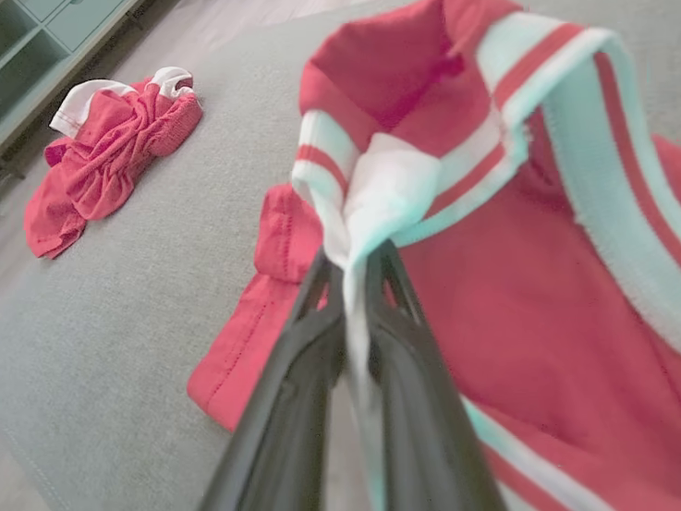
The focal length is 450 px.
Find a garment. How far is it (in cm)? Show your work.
Position in the image: (127, 124)
Endpoints: (57, 111), (133, 184)
Span in pixels = √((133 - 57)² + (184 - 111)²) = 105 px
Real span ≈ 9.8 cm
Distance from the camera = focal length × real span / span in pixels = 450 × 9.8 / 105 = 42.0 cm
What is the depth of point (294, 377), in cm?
6.9
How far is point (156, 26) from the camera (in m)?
2.26
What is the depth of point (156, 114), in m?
0.43
